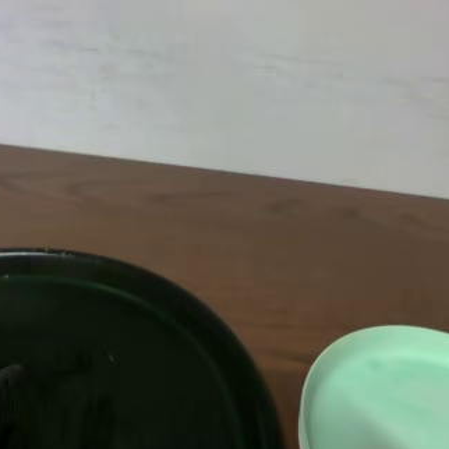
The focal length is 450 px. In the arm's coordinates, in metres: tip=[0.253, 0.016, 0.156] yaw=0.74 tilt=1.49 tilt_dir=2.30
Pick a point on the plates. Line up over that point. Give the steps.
Plates: at (407, 398)
Spot straight below the gripper: below the image
Gap right in the image ~ 0.117 m
Gap up in the image ~ 0.146 m
Image right, in the arm's axes = (cos(yaw), sin(yaw)) = (cos(0.74), sin(0.74)) = (0.738, 0.674)
Image up, in the arm's axes = (-sin(yaw), cos(yaw)) = (-0.674, 0.738)
Move = gap right * image right + gap up * image up = 0.117 * (0.738, 0.674) + 0.146 * (-0.674, 0.738) = (-0.012, 0.187) m
New position = tip + move = (0.253, 0.016) + (-0.012, 0.187) = (0.241, 0.203) m
Length of the move = sqrt((-0.012)**2 + 0.187**2) = 0.187 m
Lined up before moving (within 0.02 m)? 0.187 >= 0.02, so no
